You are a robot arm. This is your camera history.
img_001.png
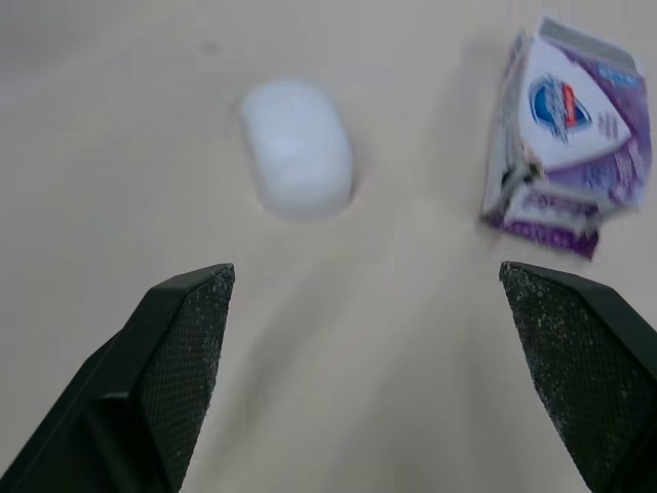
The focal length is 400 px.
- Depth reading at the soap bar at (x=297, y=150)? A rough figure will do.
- 16 cm
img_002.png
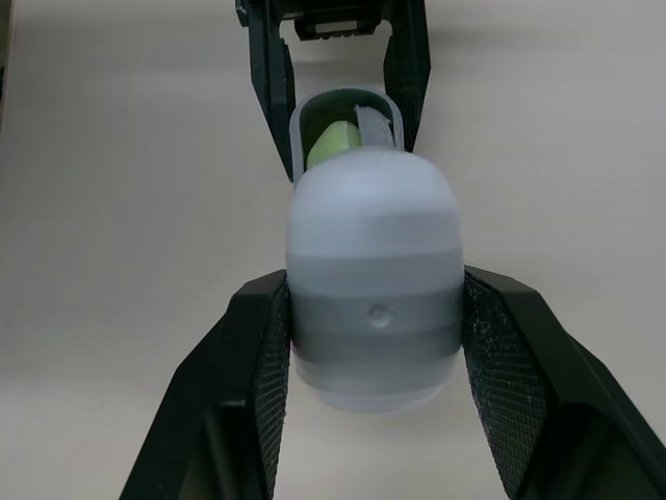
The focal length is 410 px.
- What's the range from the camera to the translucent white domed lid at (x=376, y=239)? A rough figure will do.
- 8 cm
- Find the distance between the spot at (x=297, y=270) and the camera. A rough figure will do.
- 9 cm
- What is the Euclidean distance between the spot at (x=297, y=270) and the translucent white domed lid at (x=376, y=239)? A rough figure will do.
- 2 cm
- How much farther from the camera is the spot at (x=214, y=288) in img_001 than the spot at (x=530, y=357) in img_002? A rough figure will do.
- 3 cm
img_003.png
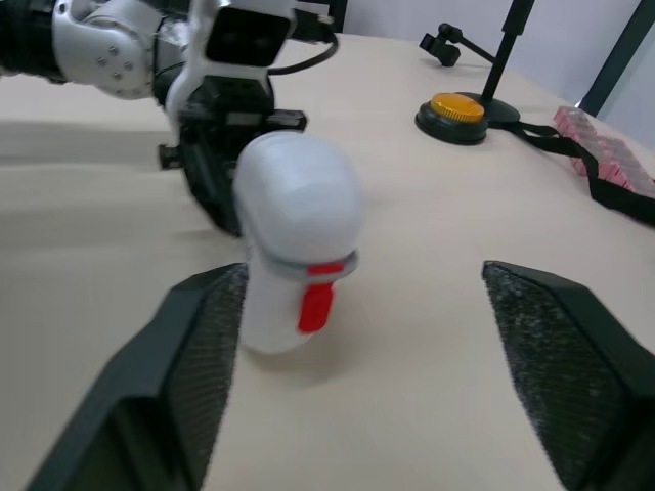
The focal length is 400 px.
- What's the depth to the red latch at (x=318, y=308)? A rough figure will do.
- 16 cm
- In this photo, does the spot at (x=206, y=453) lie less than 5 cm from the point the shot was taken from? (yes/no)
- no
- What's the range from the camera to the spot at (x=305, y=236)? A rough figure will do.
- 14 cm
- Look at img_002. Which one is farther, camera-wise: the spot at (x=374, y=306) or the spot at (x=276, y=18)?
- the spot at (x=276, y=18)
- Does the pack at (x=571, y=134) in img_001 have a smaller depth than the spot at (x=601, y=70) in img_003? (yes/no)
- yes
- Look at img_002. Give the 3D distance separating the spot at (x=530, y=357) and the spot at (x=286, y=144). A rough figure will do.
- 11 cm
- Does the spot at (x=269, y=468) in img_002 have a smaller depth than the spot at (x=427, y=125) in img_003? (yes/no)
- yes
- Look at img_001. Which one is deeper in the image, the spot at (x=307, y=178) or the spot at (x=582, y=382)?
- the spot at (x=307, y=178)
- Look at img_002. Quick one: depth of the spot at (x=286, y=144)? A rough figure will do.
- 15 cm
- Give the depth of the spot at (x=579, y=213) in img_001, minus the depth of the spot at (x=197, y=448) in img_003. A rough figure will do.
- 9 cm
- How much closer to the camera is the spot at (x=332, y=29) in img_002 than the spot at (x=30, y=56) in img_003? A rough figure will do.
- 8 cm
